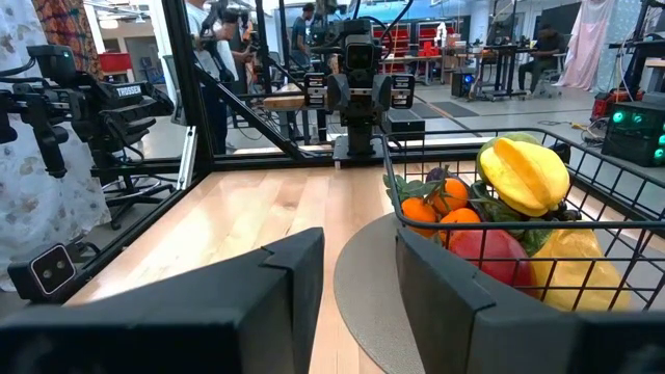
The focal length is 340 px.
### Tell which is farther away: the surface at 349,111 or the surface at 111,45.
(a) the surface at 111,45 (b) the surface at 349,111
(a)

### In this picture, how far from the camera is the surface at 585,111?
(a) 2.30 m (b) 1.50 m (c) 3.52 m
(c)

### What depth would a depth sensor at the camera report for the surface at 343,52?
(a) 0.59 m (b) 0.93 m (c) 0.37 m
(a)

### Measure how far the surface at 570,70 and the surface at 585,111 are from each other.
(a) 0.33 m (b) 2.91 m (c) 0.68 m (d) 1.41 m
(c)

